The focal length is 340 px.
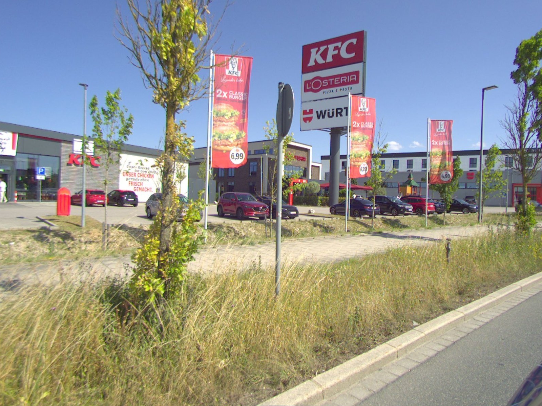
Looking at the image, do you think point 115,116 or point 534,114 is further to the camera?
point 115,116

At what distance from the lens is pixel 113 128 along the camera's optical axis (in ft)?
37.1

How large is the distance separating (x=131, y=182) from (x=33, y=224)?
74.6 feet

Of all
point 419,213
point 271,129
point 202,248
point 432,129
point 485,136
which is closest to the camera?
point 202,248

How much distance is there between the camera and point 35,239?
41.1 feet

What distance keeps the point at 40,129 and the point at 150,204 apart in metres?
18.1

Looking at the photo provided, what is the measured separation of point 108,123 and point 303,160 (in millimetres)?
46009

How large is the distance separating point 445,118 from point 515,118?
11.4 meters

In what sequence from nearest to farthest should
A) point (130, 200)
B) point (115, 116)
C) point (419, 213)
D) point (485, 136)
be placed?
point (115, 116)
point (485, 136)
point (419, 213)
point (130, 200)

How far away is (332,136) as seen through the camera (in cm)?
4110

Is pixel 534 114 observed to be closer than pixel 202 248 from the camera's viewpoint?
No

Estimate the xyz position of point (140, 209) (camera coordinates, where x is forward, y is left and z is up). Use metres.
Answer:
(26.95, 10.39, -0.50)

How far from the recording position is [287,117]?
12.9 feet

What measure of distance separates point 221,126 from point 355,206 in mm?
16299

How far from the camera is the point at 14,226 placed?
13.9 meters

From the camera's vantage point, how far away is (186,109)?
3655mm

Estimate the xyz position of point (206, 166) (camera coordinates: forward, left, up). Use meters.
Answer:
(12.08, 2.29, 1.25)

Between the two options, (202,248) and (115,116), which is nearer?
(202,248)

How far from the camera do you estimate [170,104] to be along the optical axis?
10.8 feet

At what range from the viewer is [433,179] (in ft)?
68.4

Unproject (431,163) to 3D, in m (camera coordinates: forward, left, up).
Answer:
(20.79, -10.05, 2.37)

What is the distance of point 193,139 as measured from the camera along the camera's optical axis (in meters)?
3.51

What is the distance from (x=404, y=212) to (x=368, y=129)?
13.9 metres
